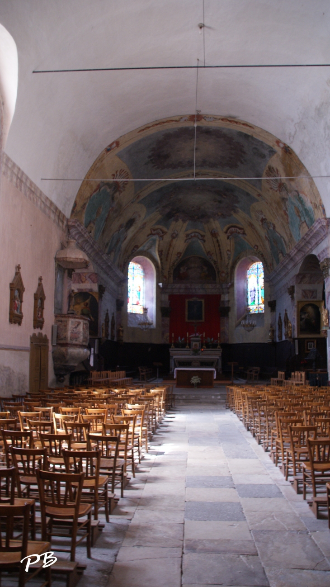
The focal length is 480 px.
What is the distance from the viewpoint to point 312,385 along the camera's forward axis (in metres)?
18.3

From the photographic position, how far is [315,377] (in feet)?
60.4

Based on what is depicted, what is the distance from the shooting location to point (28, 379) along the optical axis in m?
15.1

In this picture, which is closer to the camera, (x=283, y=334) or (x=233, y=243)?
(x=283, y=334)

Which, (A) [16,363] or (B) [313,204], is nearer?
(A) [16,363]

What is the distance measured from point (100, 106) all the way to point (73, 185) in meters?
3.31

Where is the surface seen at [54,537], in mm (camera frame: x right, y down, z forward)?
(-1096, 2428, 4781)

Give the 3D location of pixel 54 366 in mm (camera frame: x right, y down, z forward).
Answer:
(-4028, 2644, 17500)

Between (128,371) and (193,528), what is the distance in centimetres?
2575

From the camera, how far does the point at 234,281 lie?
3434 cm

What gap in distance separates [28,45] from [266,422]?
35.5 ft

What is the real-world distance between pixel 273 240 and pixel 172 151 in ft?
25.8

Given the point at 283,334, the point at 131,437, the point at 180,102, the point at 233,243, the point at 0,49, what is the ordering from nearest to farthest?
the point at 131,437 → the point at 0,49 → the point at 180,102 → the point at 283,334 → the point at 233,243

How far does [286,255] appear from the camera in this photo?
24859mm

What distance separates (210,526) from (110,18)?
13010 millimetres

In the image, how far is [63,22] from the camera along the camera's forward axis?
12484 millimetres

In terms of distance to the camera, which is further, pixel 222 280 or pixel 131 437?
pixel 222 280

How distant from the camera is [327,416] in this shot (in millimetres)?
8461

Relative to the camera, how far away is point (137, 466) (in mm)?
8211

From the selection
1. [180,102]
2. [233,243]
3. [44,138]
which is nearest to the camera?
[44,138]

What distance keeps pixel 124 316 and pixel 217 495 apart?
26.1 m

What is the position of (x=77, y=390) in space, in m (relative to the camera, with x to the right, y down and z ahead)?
(-2.45, 2.73, 13.53)

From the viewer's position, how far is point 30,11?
1157 centimetres
